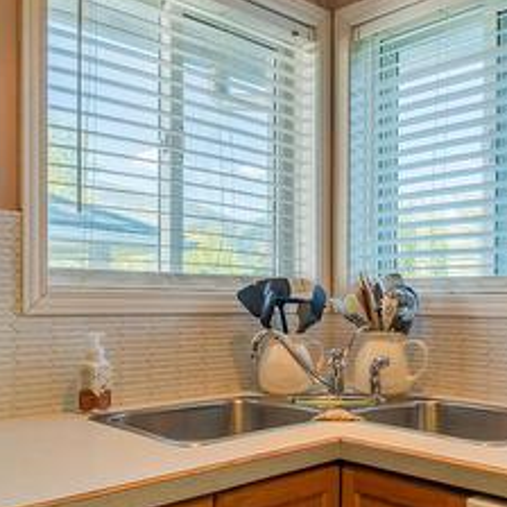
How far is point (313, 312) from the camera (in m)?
1.894
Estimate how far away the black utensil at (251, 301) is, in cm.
185.2
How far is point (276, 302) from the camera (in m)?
1.833
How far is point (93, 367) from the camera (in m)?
1.538
